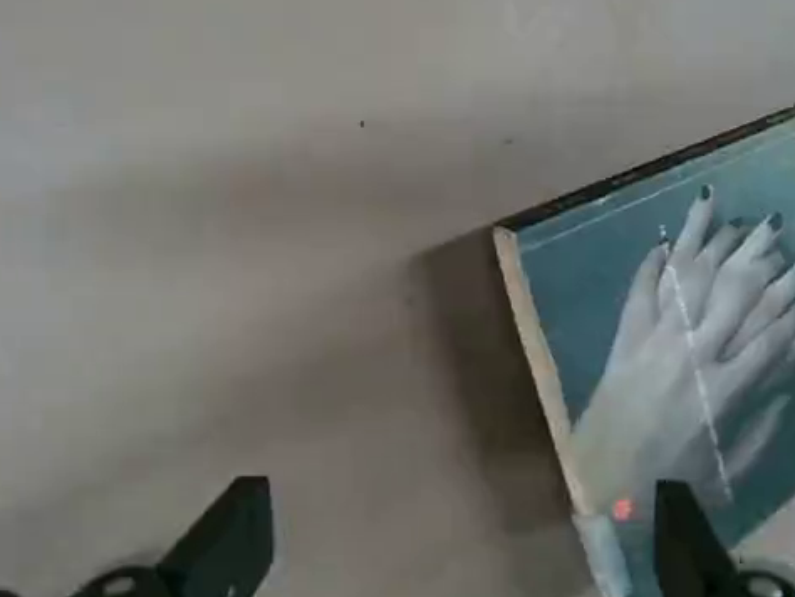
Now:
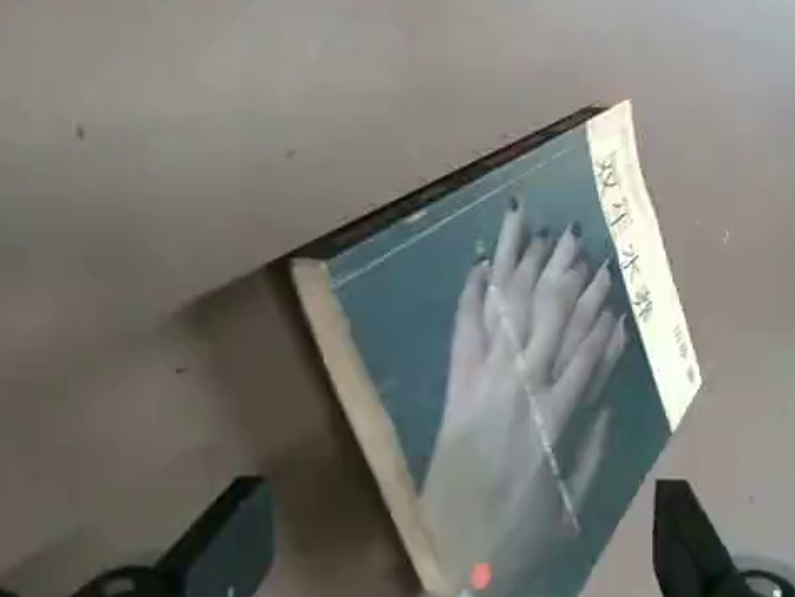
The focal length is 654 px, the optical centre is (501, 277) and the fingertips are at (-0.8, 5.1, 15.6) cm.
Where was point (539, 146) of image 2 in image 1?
[744, 138]
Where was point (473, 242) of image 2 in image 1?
[657, 225]
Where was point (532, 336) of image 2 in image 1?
[707, 315]
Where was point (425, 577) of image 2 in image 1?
[573, 498]
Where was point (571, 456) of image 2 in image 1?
[734, 432]
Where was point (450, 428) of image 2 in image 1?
[609, 381]
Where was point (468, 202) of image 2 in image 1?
[656, 189]
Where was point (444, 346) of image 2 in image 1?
[615, 311]
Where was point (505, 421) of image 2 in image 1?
[666, 386]
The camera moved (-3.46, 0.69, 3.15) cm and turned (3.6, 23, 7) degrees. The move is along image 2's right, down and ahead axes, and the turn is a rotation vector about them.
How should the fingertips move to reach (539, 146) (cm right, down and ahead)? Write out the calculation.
Match in image 1: (744, 138)
Lens distortion: small
With the camera's turn undone = (744, 138) rotated by (-3.6, -23, -7) degrees = (456, 176)
Shift in x = 456 − 539 = -83 px
Pixels from centre = 456 − 501 = -45 px
Depth = (focal length × move right − pixels from centre × move ahead) / shift = (654 × (-3.46) − (-45) × 3.15) / (-83) = (-2262.84 − (-141.75)) / (-83) = -2121.09 / (-83) = 25.6 cm
Right of the camera = (x − centre x) × depth / focal length = (539 − 501) × 25.6 / 654 = 1.5 cm
Down from the camera = (y − centre y) × depth / focal length = (146 − 277) × 25.6 / 654 = -5.1 cm
From the fingertips = (right, down, depth) − fingertips = (1.5, -5.1, 25.6) − (-0.8, 5.1, 15.6) = (2.3, -10.2, 10.0) cm
Between the fingers? no
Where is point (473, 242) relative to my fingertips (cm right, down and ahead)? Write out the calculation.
Match in image 1: (657, 225)
Lens distortion: small
With the camera's turn undone = (657, 225) rotated by (-3.6, -23, -7) degrees = (386, 265)
Shift in x = 386 − 473 = -87 px
Pixels from centre = 386 − 501 = -115 px
Depth = (focal length × move right − pixels from centre × move ahead) / shift = (654 × (-3.46) − (-115) × 3.15) / (-87) = (-2262.84 − (-362.25)) / (-87) = -1900.59 / (-87) = 21.8 cm
Right of the camera = (x − centre x) × depth / focal length = (473 − 501) × 21.8 / 654 = -0.9 cm
Down from the camera = (y − centre y) × depth / focal length = (242 − 277) × 21.8 / 654 = -1.2 cm
From the fingertips = (right, down, depth) − fingertips = (-0.9, -1.2, 21.8) − (-0.8, 5.1, 15.6) = (-0.1, -6.3, 6.2) cm
Between the fingers? no
